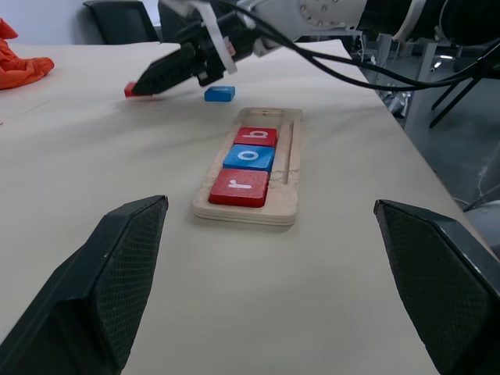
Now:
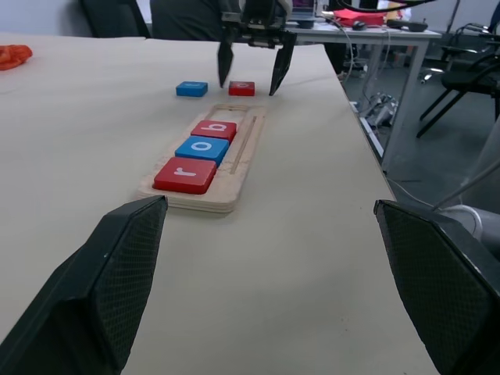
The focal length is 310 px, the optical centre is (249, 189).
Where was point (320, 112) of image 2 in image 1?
[355, 112]
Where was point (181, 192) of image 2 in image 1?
[239, 206]
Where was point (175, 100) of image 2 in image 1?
[205, 106]
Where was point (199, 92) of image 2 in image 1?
[228, 97]
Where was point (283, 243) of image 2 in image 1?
[353, 256]
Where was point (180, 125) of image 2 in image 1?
[217, 133]
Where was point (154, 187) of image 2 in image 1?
[210, 201]
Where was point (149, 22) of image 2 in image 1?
[158, 25]
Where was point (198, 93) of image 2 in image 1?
[226, 98]
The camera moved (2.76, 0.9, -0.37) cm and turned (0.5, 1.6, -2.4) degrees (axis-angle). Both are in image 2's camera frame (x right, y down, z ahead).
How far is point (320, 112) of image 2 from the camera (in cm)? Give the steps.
In image 1: (355, 112)
Lens distortion: small
With the camera's turn undone = (355, 112) rotated by (-0.5, -1.6, 2.4) degrees = (348, 120)
Disparity in x = 348 - 320 = 28 px
Pixels from centre = 348 - 249 = 99 px
Depth = (focal length * move right - pixels from centre * move ahead) / disparity = (310 * 2.76 - 99 * (-0.37)) / 28 = (855.6 - (-36.63)) / 28 = 892.23 / 28 = 31.9 cm
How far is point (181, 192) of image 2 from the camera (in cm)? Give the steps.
In image 1: (239, 206)
Lens distortion: small
With the camera's turn undone = (239, 206) rotated by (-0.5, -1.6, 2.4) degrees = (230, 208)
Disparity in x = 230 - 181 = 49 px
Pixels from centre = 230 - 249 = -19 px
Depth = (focal length * move right - pixels from centre * move ahead) / disparity = (310 * 2.76 - (-19) * (-0.37)) / 49 = (855.6 - 7.03) / 49 = 848.57 / 49 = 17.3 cm
